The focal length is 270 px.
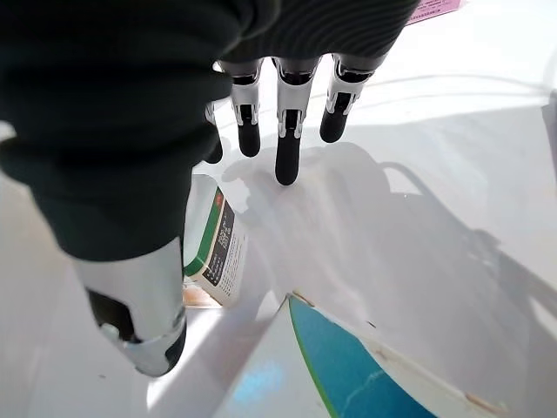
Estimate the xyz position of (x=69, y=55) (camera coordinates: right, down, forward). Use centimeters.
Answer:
(-3.1, -2.4, 4.0)

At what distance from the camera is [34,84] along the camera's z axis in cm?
4.1

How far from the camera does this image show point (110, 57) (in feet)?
0.139

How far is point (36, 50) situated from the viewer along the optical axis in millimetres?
39

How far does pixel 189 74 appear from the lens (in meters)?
0.051

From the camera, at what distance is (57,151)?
0.157 ft

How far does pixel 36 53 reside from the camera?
0.129 ft

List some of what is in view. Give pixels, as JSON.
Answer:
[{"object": "long white box", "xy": [216, 246]}]

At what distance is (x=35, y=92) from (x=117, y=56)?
0.54 inches

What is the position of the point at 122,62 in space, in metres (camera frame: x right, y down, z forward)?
(-0.025, -0.024, 0.043)

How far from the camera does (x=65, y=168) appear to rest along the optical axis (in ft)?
0.157

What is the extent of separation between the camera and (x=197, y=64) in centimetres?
5.2
